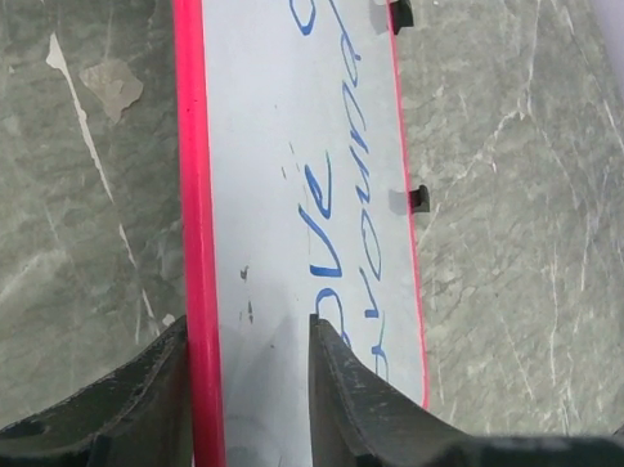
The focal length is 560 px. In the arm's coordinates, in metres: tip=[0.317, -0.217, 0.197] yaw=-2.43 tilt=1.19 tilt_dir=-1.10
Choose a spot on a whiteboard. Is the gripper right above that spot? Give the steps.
Whiteboard: at (297, 220)
Going straight down, the gripper lands at: (256, 328)
Offset right in the image ≈ 0.022 m
Offset up in the image ≈ 0.038 m
Image right, in the arm's axes = (cos(yaw), sin(yaw)) = (cos(-2.43), sin(-2.43)) = (-0.757, -0.653)
Image up, in the arm's axes = (-sin(yaw), cos(yaw)) = (0.653, -0.757)
Move = offset right · image right + offset up · image up = 0.022 · (-0.757, -0.653) + 0.038 · (0.653, -0.757) = (0.008, -0.043) m
Target = tip + move = (0.317, -0.217) + (0.008, -0.043) = (0.325, -0.260) m
Length of the move = √(0.008² + (-0.043)²) = 0.044 m
Lined up (within 0.02 m)? 0.044 ≥ 0.02, so no
